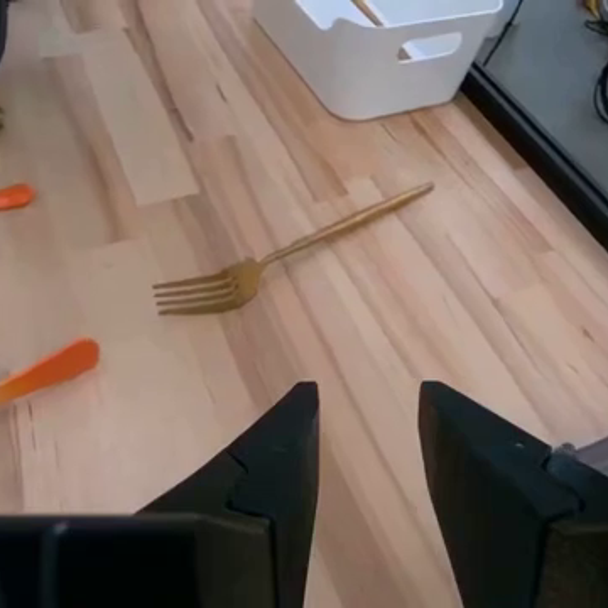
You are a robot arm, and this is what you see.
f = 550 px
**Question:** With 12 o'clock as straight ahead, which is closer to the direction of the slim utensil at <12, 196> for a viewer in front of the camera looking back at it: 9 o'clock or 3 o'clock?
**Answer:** 3 o'clock

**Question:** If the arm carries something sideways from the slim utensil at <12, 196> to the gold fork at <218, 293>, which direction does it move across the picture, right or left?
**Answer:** right

